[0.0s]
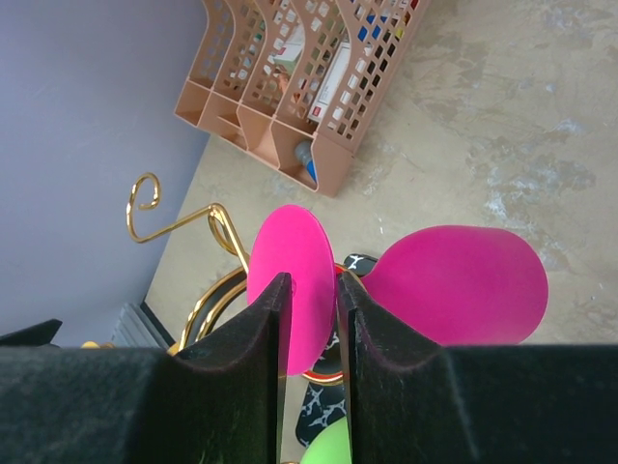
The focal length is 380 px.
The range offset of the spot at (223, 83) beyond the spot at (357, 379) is 526 millimeters.
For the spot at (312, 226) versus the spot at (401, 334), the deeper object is the spot at (312, 226).
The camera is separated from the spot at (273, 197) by 609 millimeters.
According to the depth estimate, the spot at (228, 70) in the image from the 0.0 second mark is 600 millimeters from the camera.
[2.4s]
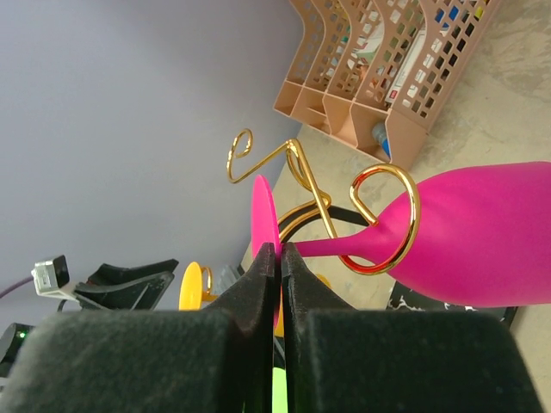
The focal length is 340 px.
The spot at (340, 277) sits 577 millimeters from the camera.
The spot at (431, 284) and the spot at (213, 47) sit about 653 millimeters from each other.
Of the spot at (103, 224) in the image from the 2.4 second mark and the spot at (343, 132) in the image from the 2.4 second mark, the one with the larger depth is the spot at (103, 224) in the image from the 2.4 second mark.
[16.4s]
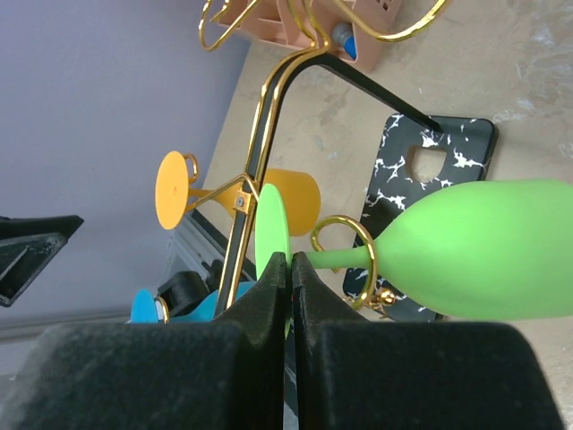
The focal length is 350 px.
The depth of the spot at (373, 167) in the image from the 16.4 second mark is 510 millimeters.
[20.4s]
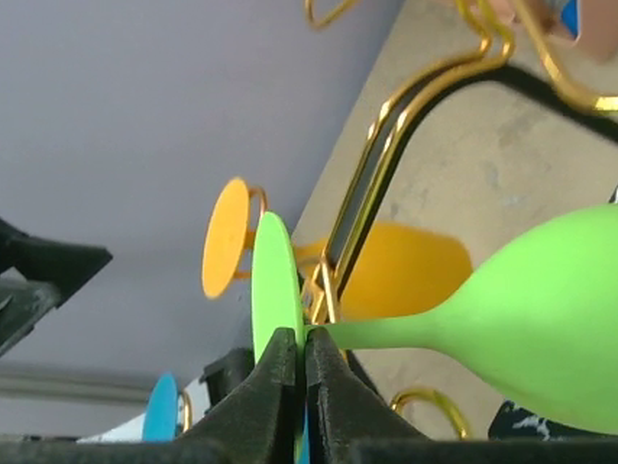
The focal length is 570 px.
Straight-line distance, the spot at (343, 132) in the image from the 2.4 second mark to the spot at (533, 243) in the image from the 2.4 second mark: 486 millimeters.
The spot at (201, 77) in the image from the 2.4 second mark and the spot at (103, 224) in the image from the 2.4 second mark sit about 375 millimeters from each other.
